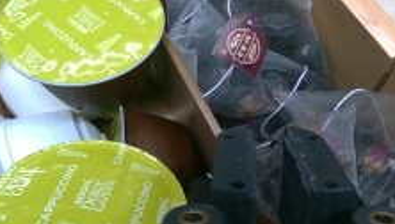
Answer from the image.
I want the one farther from the camera, pixel (9,100) or the tea bag @ (365,141).
pixel (9,100)
When you look at this picture and think about how far things are from the camera, which would you say is nearer, pixel (232,123) or pixel (130,181)?
pixel (130,181)
From the camera, how far is pixel (80,150)? [cm] Digits only.
12.1
So how far is the tea bag @ (365,141) from pixel (116,152)? [cm] Digits only.
8.5
